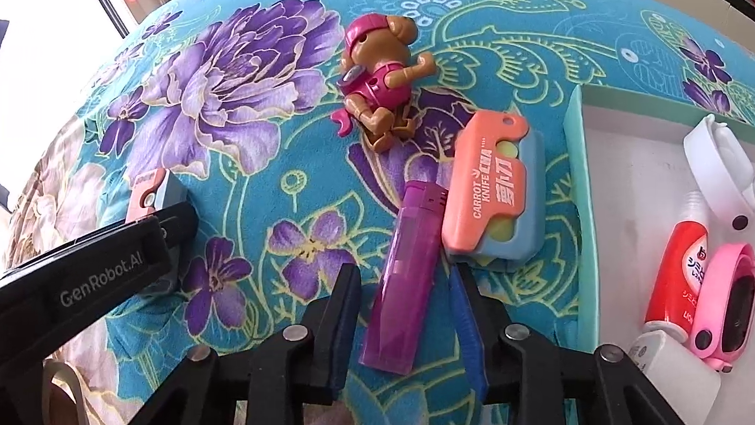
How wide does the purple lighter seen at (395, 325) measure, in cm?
1.9 centimeters wide.
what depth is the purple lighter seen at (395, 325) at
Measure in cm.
I'd say 11.1 centimeters.
